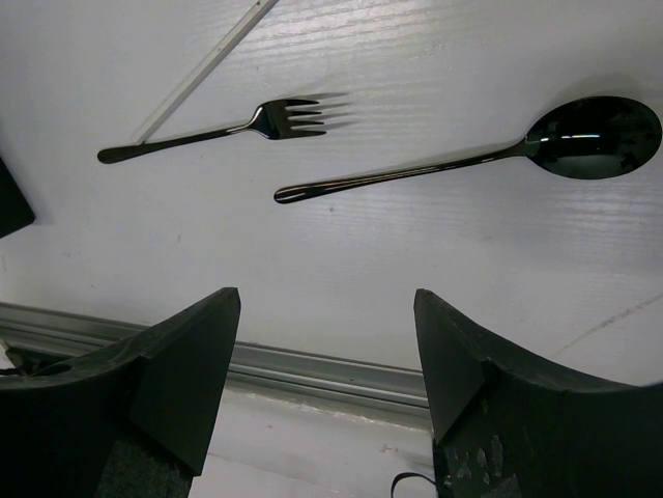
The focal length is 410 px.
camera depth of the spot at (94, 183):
0.34 metres
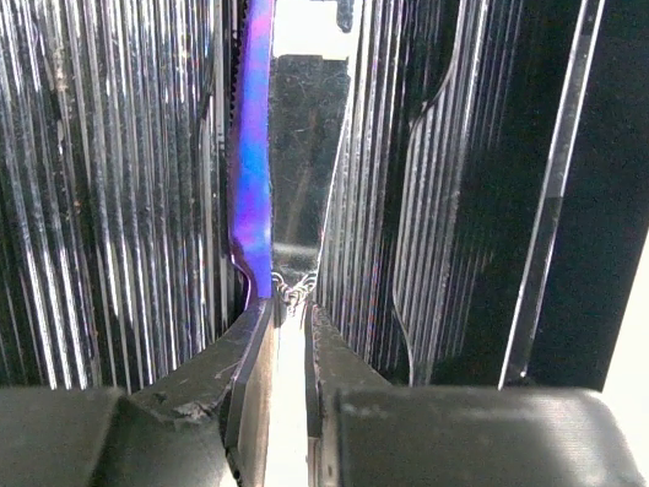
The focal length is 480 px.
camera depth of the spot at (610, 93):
0.24 metres
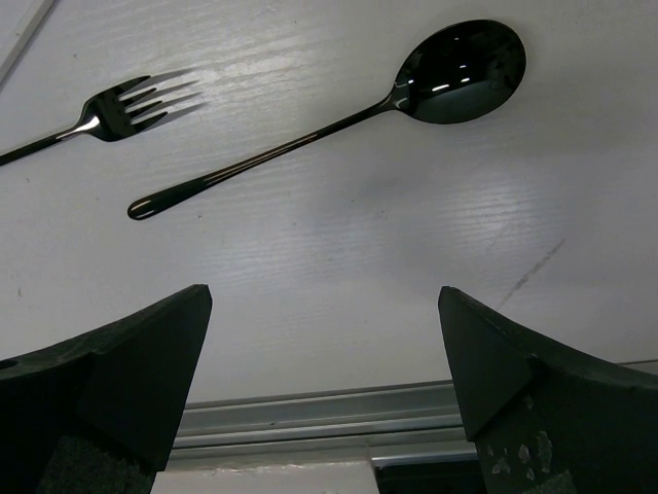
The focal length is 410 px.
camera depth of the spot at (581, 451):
0.06 metres
